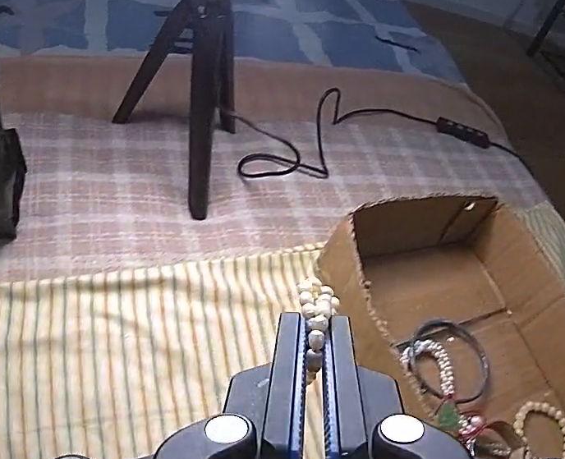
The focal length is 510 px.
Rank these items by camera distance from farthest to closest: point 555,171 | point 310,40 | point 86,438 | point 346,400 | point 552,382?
point 555,171 > point 310,40 > point 552,382 > point 86,438 > point 346,400

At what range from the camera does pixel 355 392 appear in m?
0.093

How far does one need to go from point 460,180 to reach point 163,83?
32.9cm

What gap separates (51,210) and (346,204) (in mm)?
251

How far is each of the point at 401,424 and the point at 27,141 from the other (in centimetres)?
40.1

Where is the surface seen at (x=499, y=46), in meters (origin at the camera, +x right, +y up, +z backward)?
(0.868, 0.729, -1.804)

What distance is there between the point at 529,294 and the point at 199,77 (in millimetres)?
318

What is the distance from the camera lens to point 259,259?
1.229 feet

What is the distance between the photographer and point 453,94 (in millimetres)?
654

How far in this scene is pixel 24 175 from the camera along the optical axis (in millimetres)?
355

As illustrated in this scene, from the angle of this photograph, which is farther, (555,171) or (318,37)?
(555,171)

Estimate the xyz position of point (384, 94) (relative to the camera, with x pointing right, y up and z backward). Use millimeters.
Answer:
(123, 163, -590)

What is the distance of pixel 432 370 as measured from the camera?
351 mm

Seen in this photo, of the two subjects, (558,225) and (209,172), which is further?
(558,225)

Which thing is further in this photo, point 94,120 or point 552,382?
point 94,120

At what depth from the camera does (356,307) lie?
1.053 feet

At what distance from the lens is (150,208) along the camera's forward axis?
1.261 ft

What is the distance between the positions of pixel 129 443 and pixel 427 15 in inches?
74.35

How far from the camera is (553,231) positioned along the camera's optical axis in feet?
1.641

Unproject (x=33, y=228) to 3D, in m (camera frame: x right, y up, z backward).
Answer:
(-0.183, -0.001, -0.341)

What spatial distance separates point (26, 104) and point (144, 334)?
25.2 centimetres

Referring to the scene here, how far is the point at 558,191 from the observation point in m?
1.237

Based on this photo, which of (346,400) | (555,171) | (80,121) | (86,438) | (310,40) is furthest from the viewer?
(555,171)
